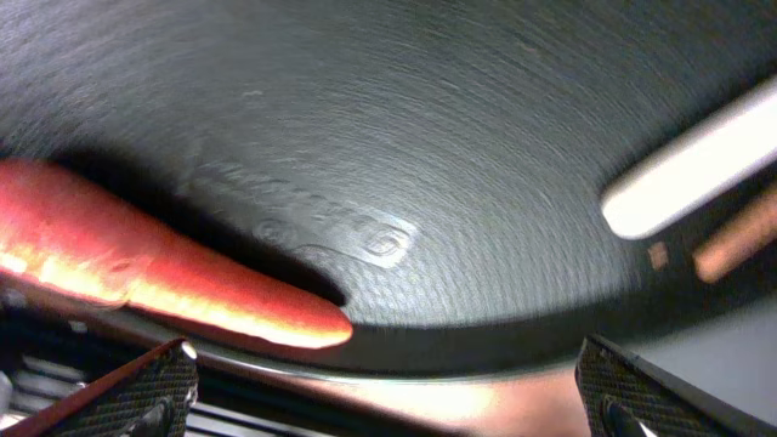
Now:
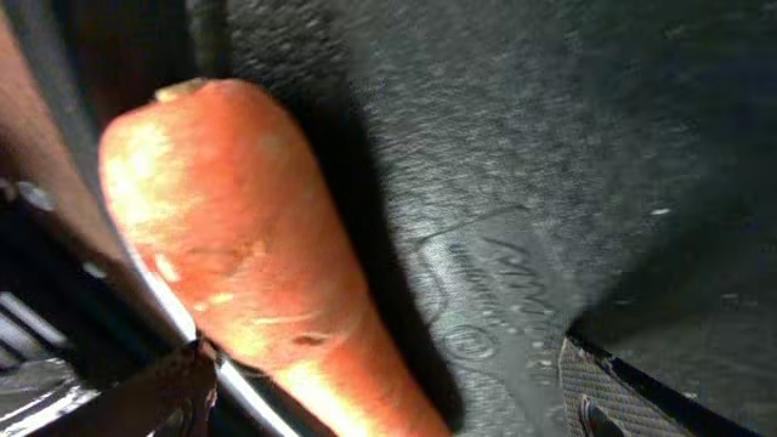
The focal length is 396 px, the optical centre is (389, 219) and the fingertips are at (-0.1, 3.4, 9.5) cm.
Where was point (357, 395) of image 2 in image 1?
[193, 290]
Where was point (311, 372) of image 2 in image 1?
[145, 286]
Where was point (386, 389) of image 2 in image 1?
[218, 280]
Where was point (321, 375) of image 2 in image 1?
[153, 286]
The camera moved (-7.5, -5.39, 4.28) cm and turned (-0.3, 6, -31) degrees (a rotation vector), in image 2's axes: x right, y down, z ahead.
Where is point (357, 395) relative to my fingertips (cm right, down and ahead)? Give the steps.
In image 1: (193, 290)
Lens distortion: small
Without the rotation = (193, 290) rotated by (0.3, -6, 31) degrees = (131, 163)
Disparity in y = 163 − 395 = -232 px
Pixels from centre = 163 − 219 = -56 px
Depth = (focal length × move down − pixels from centre × move ahead) ÷ disparity = (396 × (-5.39) − (-56) × 4.28) ÷ (-232) = (-2134.44 − (-239.68)) ÷ (-232) = -1894.76 ÷ (-232) = 8.2 cm
Right of the camera = (x − centre x) × depth ÷ focal length = (357 − 389) × 8.2 ÷ 396 = -0.7 cm
Down from the camera = (y − centre y) × depth ÷ focal length = (395 − 219) × 8.2 ÷ 396 = 3.6 cm
From the fingertips = (right, down, depth) − fingertips = (-0.7, 3.6, 8.2) − (-0.1, 3.4, 9.5) = (-0.6, 0.2, -1.3) cm
Is that point where the fingertips would close? yes
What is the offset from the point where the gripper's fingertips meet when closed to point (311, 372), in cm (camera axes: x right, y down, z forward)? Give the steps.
In image 1: (145, 286)
Lens distortion: small
Without the rotation = (145, 286) rotated by (0.3, -6, 31) degrees = (86, 132)
Disparity in y = 132 − 372 = -240 px
Pixels from centre = 132 − 219 = -87 px
Depth = (focal length × move down − pixels from centre × move ahead) ÷ disparity = (396 × (-5.39) − (-87) × 4.28) ÷ (-240) = (-2134.44 − (-372.36)) ÷ (-240) = -1762.08 ÷ (-240) = 7.3 cm
Right of the camera = (x − centre x) × depth ÷ focal length = (311 − 389) × 7.3 ÷ 396 = -1.4 cm
Down from the camera = (y − centre y) × depth ÷ focal length = (372 − 219) × 7.3 ÷ 396 = 2.8 cm
From the fingertips = (right, down, depth) − fingertips = (-1.4, 2.8, 7.3) − (-0.1, 3.4, 9.5) = (-1.3, -0.6, -2.2) cm
Is that point where the fingertips would close? maybe
